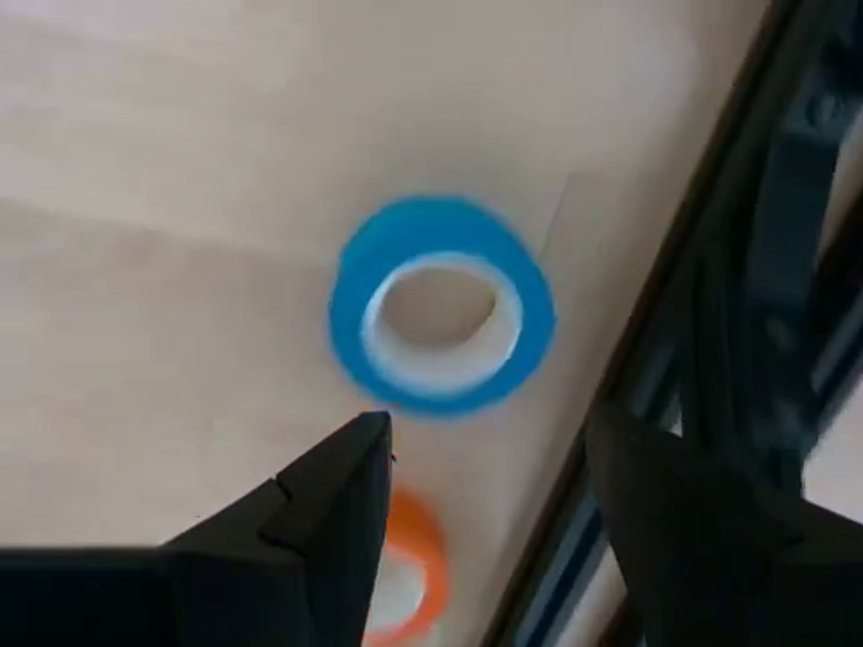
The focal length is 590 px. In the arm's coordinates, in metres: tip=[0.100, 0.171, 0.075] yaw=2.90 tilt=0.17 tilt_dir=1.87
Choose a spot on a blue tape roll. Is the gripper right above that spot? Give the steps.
Blue tape roll: pixel (427, 232)
Going straight down, the gripper lands at: (442, 261)
Gap right in the image ≈ -0.007 m
Gap up in the image ≈ 0.015 m
Image right, in the arm's axes = (cos(yaw), sin(yaw)) = (cos(2.90), sin(2.90)) = (-0.971, 0.239)
Image up, in the arm's axes = (-sin(yaw), cos(yaw)) = (-0.239, -0.971)
Move = gap right × image right + gap up × image up = -0.007 × (-0.971, 0.239) + 0.015 × (-0.239, -0.971) = (0.003, -0.016) m
New position = tip + move = (0.100, 0.171) + (0.003, -0.016) = (0.103, 0.155) m
Length of the move = √(0.003² + (-0.016)²) = 0.016 m
Lined up (within 0.02 m)? 0.016 < 0.02, so yes
